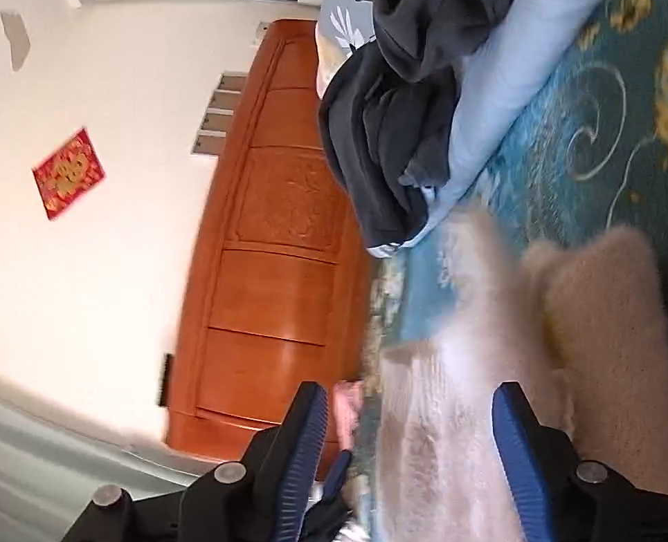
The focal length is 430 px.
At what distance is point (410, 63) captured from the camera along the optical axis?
39.4cm

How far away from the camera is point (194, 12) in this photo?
1.960 metres

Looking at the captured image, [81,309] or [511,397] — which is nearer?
[511,397]

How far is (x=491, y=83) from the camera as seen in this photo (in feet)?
1.148

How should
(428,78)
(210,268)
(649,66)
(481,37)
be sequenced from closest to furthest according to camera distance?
(649,66)
(481,37)
(428,78)
(210,268)

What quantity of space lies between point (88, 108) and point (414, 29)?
212.4cm

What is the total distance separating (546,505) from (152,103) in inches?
86.04

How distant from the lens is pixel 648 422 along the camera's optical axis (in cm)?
10.8

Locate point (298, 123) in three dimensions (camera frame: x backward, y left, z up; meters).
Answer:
(-1.590, 0.153, 0.569)

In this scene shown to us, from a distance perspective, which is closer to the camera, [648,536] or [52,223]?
[648,536]

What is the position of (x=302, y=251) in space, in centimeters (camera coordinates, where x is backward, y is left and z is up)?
(-143.3, 10.5, 6.3)

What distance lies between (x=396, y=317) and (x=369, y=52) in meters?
0.511

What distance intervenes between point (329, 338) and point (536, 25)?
117.6 centimetres

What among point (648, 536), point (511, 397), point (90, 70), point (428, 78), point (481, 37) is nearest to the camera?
point (648, 536)

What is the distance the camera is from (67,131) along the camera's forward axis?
1799 millimetres

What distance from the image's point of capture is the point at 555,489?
0.066 m

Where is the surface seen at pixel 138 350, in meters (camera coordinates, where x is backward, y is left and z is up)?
(-1.492, 0.754, -0.291)

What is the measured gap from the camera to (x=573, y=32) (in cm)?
24.4

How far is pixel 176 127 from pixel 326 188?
2.785 feet

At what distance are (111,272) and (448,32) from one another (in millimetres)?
1626

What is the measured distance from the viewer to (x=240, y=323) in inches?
54.01

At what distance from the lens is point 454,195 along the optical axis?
0.531 meters

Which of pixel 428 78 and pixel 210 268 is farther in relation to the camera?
pixel 210 268
